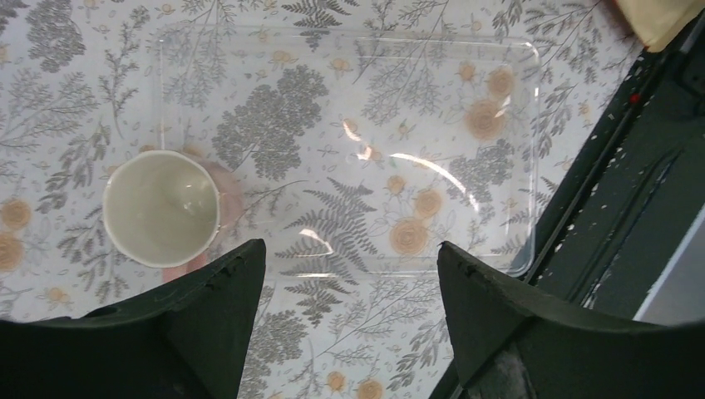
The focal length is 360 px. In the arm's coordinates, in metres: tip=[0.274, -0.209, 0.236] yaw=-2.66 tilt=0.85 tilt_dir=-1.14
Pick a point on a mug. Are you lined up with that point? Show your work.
Mug: at (172, 197)
Spot straight below the gripper: (337, 216)
Gap right in the image ≈ -0.144 m
Gap up in the image ≈ 0.019 m
Image right, in the arm's axes = (cos(yaw), sin(yaw)) = (cos(-2.66), sin(-2.66)) = (-0.886, -0.463)
Image up, in the arm's axes = (-sin(yaw), cos(yaw)) = (0.463, -0.886)
Move = gap right × image right + gap up × image up = -0.144 × (-0.886, -0.463) + 0.019 × (0.463, -0.886) = (0.136, 0.050) m
Goal = tip + move = (0.274, -0.209) + (0.136, 0.050) = (0.410, -0.159) m
Length of the move = √(0.136² + 0.050²) = 0.145 m
Lined up (within 0.02 m)? 0.145 ≥ 0.02, so no
